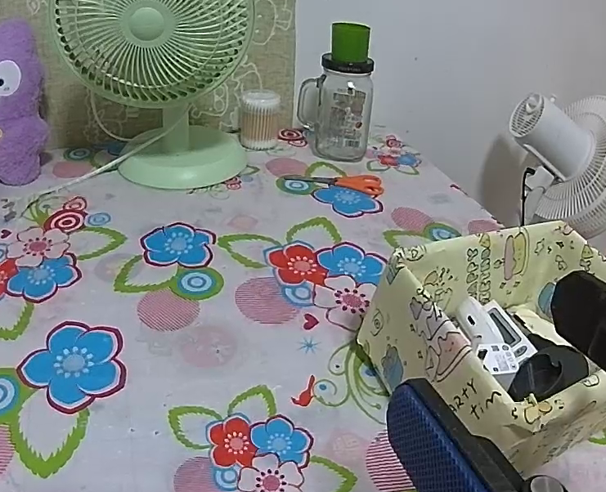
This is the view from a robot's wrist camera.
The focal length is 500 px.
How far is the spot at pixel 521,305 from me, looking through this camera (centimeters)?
43.3 centimeters

